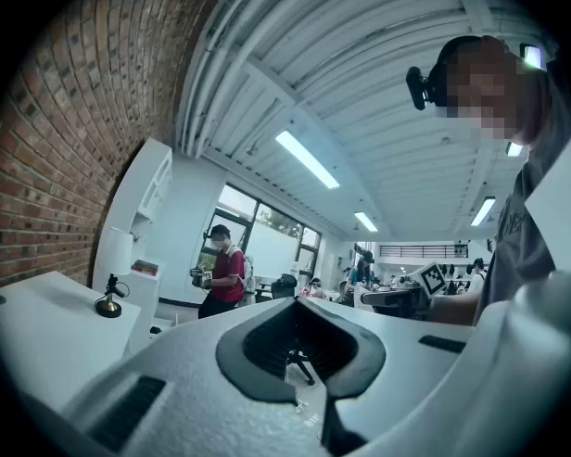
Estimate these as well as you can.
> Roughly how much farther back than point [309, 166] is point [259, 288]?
2.8 feet
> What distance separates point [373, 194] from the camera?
8.1 feet
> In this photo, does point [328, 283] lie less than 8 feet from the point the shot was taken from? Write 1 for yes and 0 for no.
0
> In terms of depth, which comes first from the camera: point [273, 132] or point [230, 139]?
Point [273, 132]
